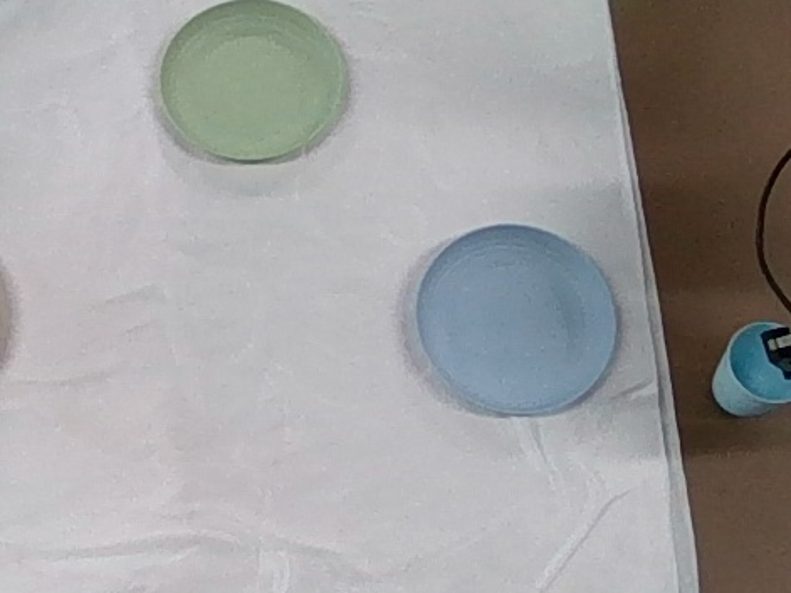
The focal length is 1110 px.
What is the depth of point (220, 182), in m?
1.175
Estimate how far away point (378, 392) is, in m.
1.092
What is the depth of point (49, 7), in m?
1.244
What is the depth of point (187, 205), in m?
1.162
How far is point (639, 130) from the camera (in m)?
1.190
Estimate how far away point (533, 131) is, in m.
1.184
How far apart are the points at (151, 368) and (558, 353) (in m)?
0.404
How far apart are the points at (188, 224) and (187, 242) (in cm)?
2.0
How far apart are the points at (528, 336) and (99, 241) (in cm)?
44.6
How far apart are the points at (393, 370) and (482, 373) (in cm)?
8.7
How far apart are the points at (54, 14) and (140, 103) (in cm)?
15.1
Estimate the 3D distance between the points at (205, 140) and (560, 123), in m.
0.382
